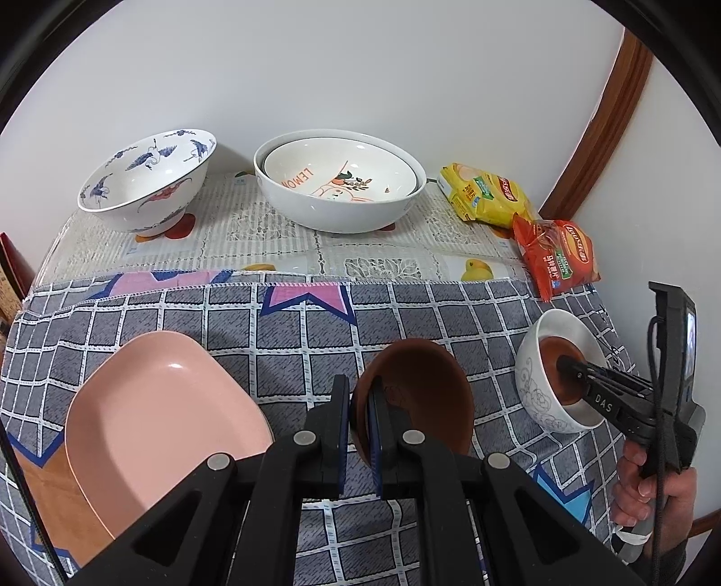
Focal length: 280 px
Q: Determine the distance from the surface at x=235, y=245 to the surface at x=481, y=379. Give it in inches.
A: Roughly 10.9 in.
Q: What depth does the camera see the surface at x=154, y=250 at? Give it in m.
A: Roughly 0.242 m.
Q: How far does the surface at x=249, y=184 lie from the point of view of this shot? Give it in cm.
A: Roughly 33.2 cm.
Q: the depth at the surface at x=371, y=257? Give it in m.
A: Roughly 0.276 m.
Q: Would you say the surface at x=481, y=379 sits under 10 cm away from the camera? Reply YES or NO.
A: NO.
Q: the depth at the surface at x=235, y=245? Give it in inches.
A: Roughly 10.4 in.
